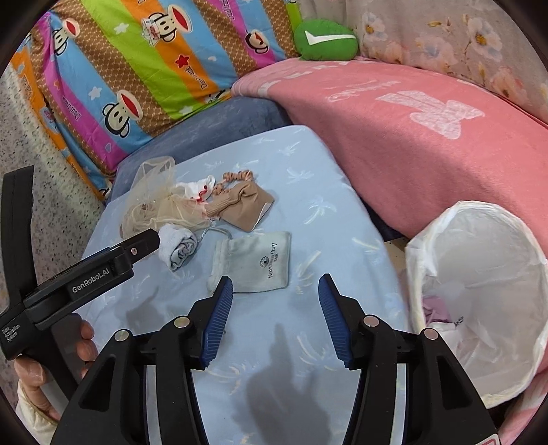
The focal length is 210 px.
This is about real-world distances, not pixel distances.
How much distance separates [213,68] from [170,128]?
357 mm

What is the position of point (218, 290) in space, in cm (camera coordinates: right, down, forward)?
(-2.9, 3.0, 10.1)

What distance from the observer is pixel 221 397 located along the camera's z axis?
0.154m

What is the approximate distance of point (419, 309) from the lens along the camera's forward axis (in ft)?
0.475

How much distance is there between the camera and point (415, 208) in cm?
33.4

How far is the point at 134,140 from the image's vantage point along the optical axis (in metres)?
0.765

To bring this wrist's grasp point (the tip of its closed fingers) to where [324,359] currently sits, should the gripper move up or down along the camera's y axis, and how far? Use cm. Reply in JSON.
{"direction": "down", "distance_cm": 7.8}

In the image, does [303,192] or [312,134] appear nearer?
[303,192]

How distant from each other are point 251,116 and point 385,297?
0.701m

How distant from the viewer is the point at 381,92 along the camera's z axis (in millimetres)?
394

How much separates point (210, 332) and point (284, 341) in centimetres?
12.6

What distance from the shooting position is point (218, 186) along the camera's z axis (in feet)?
1.107

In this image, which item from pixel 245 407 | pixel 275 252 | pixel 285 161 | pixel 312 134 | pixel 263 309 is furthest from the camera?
pixel 312 134

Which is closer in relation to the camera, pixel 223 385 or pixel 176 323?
pixel 176 323

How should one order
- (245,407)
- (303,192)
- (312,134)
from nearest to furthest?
(245,407), (303,192), (312,134)

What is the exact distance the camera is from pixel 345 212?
258 mm

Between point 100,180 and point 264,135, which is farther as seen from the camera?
point 100,180

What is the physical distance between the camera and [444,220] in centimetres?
18.5

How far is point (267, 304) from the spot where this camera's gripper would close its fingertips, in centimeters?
9.0

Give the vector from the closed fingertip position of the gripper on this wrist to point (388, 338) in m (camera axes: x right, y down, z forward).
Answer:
(0.041, 0.004, -0.066)

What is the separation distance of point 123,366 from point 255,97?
36.55 inches

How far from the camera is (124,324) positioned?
23.4 cm

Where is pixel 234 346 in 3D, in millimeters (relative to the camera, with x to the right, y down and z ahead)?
(-41, 116, 187)

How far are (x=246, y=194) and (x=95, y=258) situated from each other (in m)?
0.189

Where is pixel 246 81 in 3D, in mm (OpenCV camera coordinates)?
(-138, -694, 811)

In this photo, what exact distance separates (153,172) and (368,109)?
404mm

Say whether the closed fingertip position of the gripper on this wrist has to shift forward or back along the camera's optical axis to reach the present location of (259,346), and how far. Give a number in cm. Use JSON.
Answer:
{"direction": "forward", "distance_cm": 5.3}
